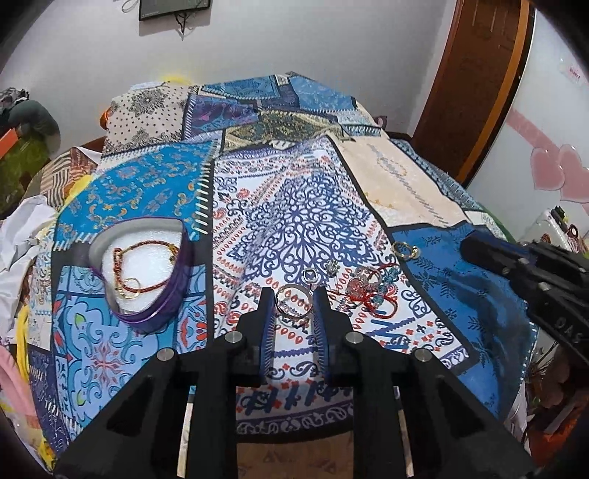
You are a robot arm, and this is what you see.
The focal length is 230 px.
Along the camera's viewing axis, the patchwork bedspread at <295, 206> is 19.5 centimeters out.
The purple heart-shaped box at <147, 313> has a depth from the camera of 12.8 centimeters.
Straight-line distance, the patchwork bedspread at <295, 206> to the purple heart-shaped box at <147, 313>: 14.7 centimeters.
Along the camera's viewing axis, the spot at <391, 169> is 31.6 centimeters out.
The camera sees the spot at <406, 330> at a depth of 12.1 centimeters.
